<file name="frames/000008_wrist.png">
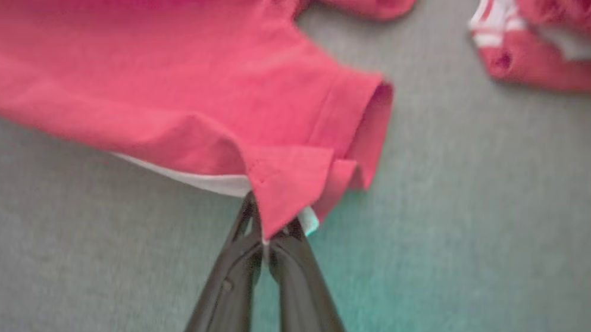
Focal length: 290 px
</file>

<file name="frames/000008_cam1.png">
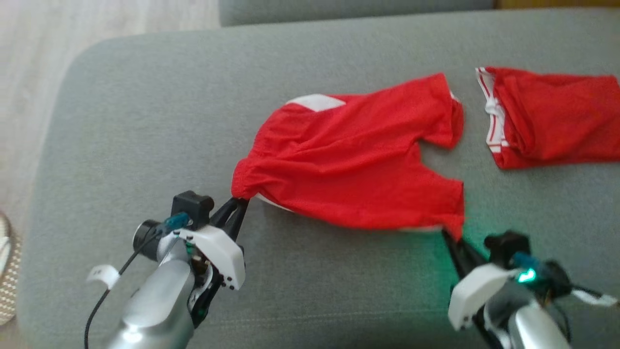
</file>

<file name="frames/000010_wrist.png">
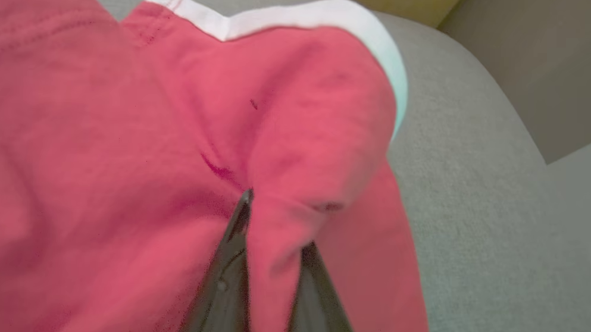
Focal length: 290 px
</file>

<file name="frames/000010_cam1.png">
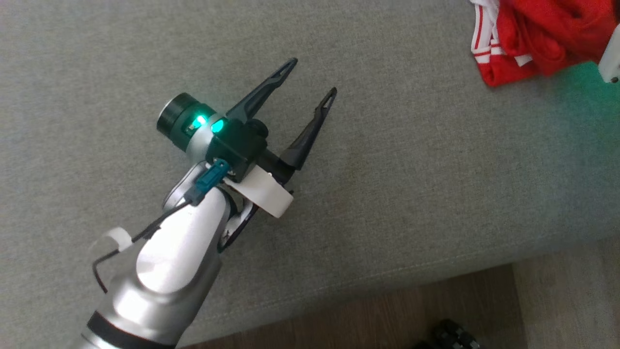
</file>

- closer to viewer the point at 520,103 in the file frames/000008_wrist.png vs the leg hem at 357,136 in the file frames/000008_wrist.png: The leg hem at 357,136 in the file frames/000008_wrist.png
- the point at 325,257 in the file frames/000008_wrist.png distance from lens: 126 mm
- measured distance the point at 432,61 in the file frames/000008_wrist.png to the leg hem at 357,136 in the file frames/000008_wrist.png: 77 mm
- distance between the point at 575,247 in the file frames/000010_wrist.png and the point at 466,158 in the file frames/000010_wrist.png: 91 mm
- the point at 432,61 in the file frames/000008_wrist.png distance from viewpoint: 178 mm
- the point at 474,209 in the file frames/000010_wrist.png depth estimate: 211 mm
